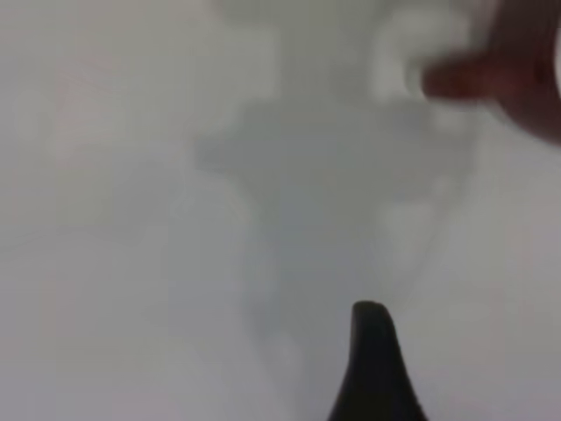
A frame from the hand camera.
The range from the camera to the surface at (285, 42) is 0.32 m.
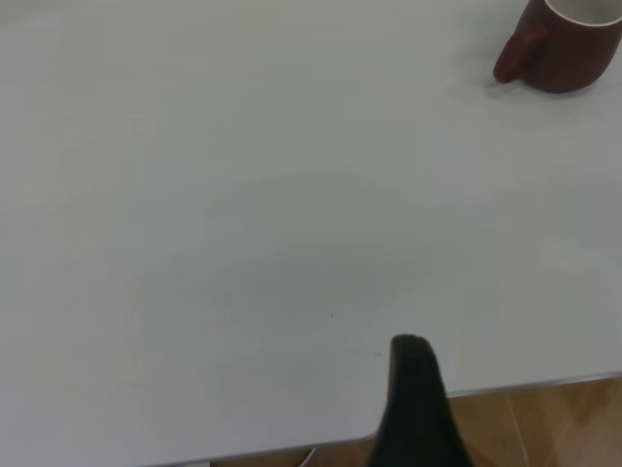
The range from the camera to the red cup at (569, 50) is 0.53 m.
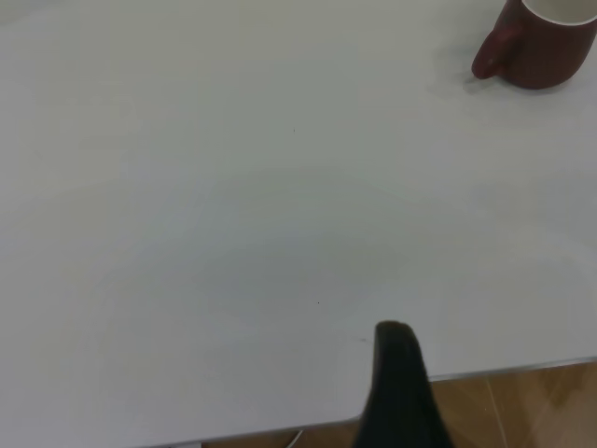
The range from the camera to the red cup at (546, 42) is 0.53 m.
